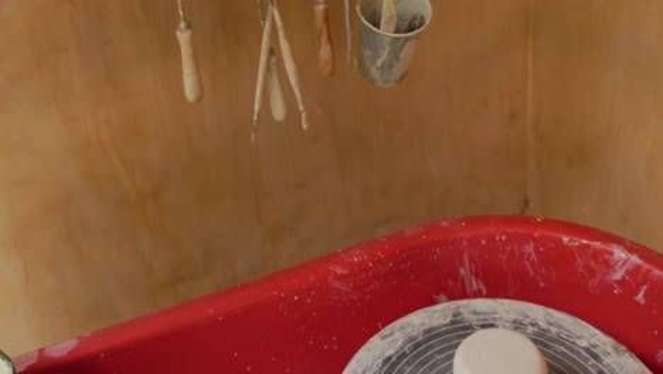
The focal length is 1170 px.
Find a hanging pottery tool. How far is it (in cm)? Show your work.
Pixel: (262, 68)
Endpoints: (252, 140), (271, 6)
Size in the image = √((271 − 252)² + (140 − 6)²) = 135 px
Physical size ≈ 16.0 cm
Distance from the camera = focal length × physical size ÷ size in the image = 1170 × 16.0 ÷ 135 = 138.7 cm
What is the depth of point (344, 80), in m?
1.73
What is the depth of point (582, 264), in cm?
155.1
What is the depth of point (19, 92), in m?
1.49
